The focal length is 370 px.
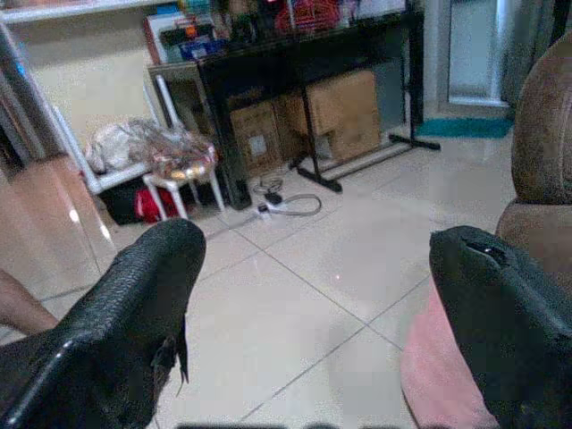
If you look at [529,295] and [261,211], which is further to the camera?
[261,211]

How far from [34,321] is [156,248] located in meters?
1.147

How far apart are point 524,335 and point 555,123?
0.734 metres

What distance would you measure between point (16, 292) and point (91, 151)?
0.898 m

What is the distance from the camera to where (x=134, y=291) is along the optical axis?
0.220 ft

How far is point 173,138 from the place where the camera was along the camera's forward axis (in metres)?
1.447

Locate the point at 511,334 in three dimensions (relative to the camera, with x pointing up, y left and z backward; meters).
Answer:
(-0.023, -0.041, -0.067)

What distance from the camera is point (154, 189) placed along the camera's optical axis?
162.9cm

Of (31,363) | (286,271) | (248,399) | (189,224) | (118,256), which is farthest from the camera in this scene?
(286,271)

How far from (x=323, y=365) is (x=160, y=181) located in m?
1.027

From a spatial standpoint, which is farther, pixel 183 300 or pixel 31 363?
pixel 183 300

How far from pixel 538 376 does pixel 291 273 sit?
1186 mm

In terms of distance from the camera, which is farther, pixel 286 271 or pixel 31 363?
pixel 286 271

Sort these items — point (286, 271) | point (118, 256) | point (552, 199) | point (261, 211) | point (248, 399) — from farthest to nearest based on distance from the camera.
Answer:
point (261, 211)
point (286, 271)
point (248, 399)
point (552, 199)
point (118, 256)

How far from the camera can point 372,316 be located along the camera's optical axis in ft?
3.329

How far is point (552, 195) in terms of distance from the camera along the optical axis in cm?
68.1

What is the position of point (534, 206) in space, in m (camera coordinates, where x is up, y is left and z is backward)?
(0.011, -0.474, -0.707)

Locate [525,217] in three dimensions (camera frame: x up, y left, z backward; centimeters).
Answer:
(-1.0, -44.5, -68.7)

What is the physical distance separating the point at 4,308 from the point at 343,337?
88.0 centimetres

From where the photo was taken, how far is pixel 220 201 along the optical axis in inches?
66.59

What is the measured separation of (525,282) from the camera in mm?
66

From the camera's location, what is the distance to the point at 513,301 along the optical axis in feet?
0.218

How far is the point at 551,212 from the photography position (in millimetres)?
674
